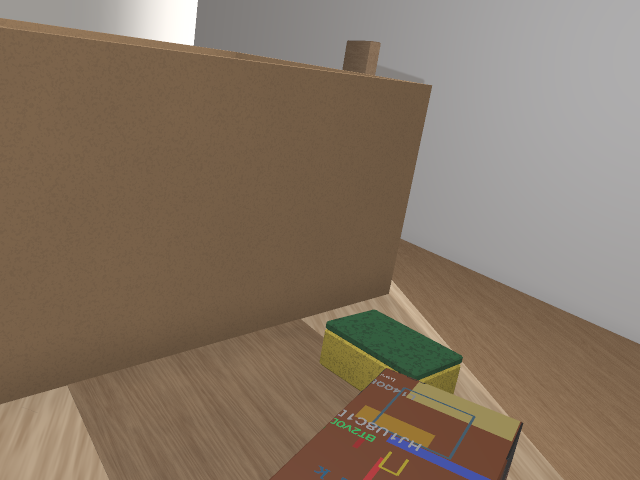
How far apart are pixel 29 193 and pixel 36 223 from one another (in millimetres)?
19

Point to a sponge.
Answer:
(383,347)

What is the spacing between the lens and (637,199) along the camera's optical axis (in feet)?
8.167

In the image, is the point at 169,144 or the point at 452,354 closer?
the point at 169,144

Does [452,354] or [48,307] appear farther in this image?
[452,354]

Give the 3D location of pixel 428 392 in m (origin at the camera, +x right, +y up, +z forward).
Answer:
(0.055, -0.077, 0.307)

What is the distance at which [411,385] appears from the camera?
12.25 inches

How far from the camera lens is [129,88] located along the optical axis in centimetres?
35.9

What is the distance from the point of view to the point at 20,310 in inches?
13.85

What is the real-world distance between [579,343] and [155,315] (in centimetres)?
232.7

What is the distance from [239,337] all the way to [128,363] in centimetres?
10.1

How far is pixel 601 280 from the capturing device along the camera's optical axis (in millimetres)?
2623

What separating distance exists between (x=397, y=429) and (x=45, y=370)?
0.769 feet

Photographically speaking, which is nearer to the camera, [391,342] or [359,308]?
[391,342]

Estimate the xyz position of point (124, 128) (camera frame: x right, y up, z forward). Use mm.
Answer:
(-120, 68, 364)

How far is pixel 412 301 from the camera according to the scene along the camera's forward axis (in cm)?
256.3

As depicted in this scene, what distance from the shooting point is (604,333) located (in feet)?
8.432

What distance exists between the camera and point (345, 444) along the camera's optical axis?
0.254m
